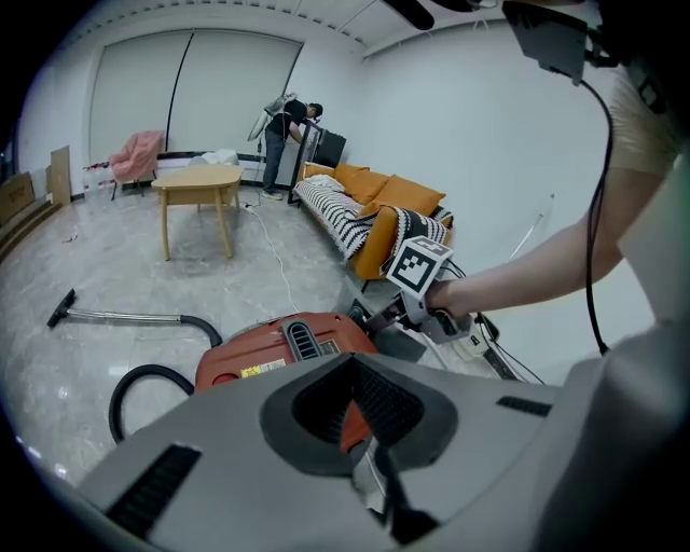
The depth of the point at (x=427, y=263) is 211 mm.
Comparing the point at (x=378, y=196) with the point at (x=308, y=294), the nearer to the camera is the point at (x=308, y=294).
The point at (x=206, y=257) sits 826 mm from the camera.
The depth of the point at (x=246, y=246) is 1036 mm.
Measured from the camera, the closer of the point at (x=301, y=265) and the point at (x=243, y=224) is the point at (x=301, y=265).
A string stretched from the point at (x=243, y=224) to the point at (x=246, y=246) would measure 376 mm.
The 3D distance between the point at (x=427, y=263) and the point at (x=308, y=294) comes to 762 mm.
